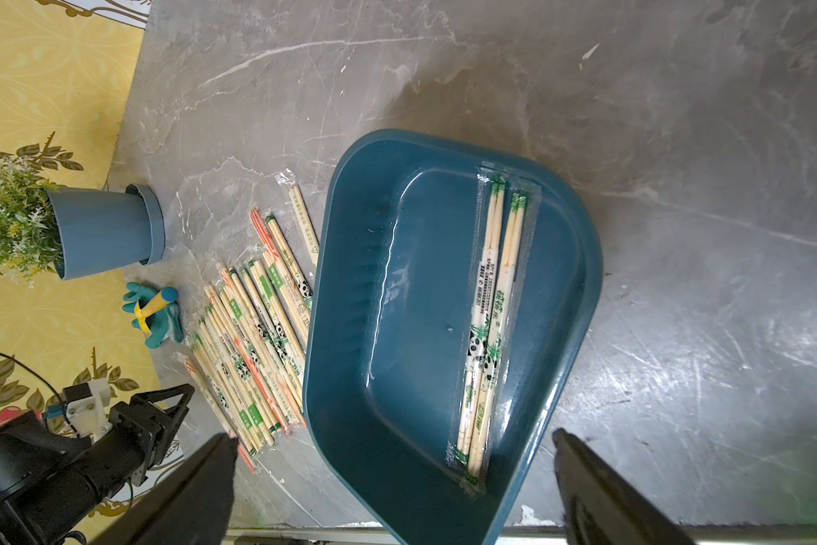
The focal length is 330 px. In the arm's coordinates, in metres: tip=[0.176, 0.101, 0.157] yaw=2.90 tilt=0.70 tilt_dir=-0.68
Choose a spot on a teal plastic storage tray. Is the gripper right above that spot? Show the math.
Teal plastic storage tray: at (348, 272)
Where the gripper would land: (528, 308)
Gap right in the picture ≈ -0.119 m
Gap up in the picture ≈ 0.013 m
Picture right, in the arm's axes = (cos(yaw), sin(yaw)) = (cos(2.90), sin(2.90)) = (-0.971, 0.239)
Picture up, in the arm's axes = (-sin(yaw), cos(yaw)) = (-0.239, -0.971)
Move = gap right * picture right + gap up * picture up = -0.119 * (-0.971, 0.239) + 0.013 * (-0.239, -0.971) = (0.112, -0.041) m
New position = tip + move = (0.176, 0.101) + (0.112, -0.041) = (0.288, 0.060) m
Distance to move = sqrt(0.112^2 + (-0.041)^2) = 0.119 m
Lined up (within 0.02 m)? 0.119 >= 0.02, so no
